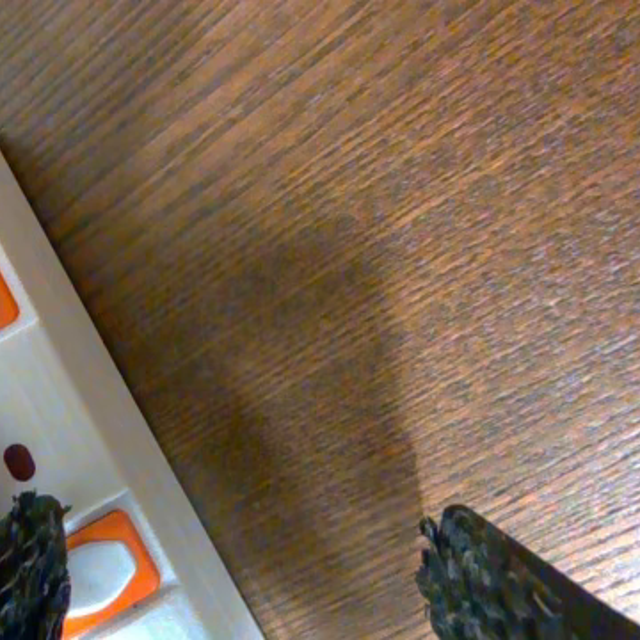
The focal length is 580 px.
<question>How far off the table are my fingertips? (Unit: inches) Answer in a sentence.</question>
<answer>The tips are 1 inch up.</answer>
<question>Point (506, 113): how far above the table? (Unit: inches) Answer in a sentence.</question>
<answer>It's 0 inches up.</answer>
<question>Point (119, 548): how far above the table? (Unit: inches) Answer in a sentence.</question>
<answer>It's 1 inch up.</answer>
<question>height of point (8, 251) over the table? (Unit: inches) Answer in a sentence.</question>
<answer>It's 1 inch up.</answer>
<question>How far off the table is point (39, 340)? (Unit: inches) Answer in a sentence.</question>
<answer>Its height is 1 inch.</answer>
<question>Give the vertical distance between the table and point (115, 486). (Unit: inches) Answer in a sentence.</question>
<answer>It's 1 inch up.</answer>
